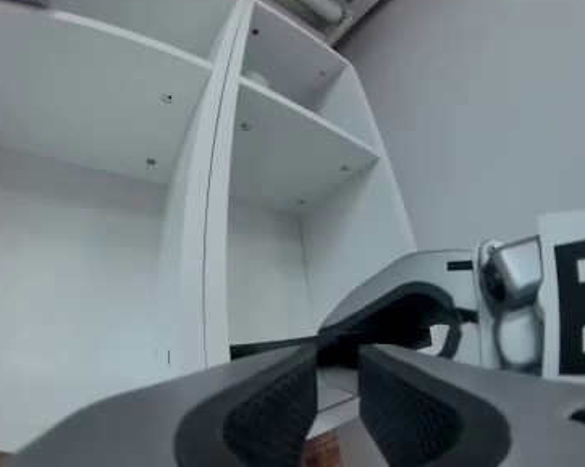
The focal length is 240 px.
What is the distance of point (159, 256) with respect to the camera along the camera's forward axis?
34.3cm

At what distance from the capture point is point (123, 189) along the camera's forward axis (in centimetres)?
37.2

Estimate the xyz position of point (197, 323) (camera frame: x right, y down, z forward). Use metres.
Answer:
(-0.058, 0.054, 0.143)

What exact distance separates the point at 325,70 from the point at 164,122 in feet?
1.384

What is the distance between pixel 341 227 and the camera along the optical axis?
1.458ft

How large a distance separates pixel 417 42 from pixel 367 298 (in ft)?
3.605

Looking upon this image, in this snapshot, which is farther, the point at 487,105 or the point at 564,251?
the point at 487,105

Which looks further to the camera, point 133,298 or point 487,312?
point 133,298

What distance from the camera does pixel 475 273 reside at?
10.6 cm

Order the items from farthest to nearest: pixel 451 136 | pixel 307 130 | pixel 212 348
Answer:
pixel 451 136 → pixel 307 130 → pixel 212 348

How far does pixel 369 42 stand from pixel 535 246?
135.3cm

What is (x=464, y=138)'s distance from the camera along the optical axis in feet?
1.882

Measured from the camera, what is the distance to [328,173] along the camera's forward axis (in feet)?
1.389

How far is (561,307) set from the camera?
55 mm

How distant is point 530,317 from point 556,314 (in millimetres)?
16

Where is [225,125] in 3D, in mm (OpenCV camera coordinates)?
(-64, -99, 217)

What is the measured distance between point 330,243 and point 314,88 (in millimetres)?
409

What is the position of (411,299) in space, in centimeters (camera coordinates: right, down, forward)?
(7.0, 4.1, 13.2)

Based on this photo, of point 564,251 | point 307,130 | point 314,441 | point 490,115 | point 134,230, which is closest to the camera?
point 564,251

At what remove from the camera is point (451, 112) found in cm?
61.2

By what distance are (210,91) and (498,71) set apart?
805mm

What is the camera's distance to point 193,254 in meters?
0.159

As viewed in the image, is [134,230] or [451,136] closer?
[134,230]
